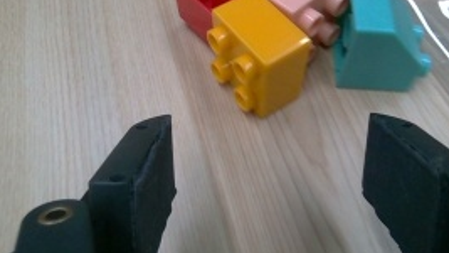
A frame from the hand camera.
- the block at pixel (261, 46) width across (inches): 1.7
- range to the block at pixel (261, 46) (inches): 4.6
